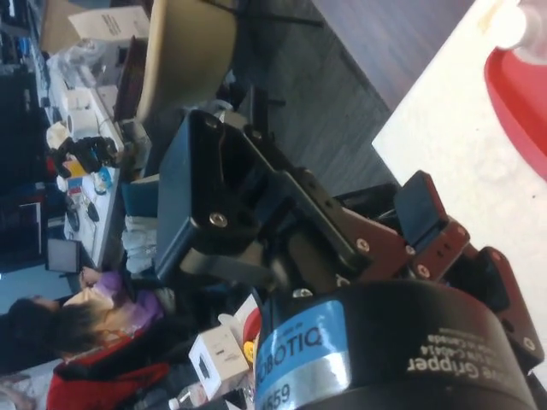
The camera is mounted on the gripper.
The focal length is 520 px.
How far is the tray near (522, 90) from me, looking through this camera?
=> 0.64 metres
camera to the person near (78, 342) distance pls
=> 2.72 metres
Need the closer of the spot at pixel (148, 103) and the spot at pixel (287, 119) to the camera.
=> the spot at pixel (148, 103)
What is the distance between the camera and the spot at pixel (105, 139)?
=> 2.23 metres
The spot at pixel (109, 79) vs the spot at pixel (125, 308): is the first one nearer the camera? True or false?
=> true
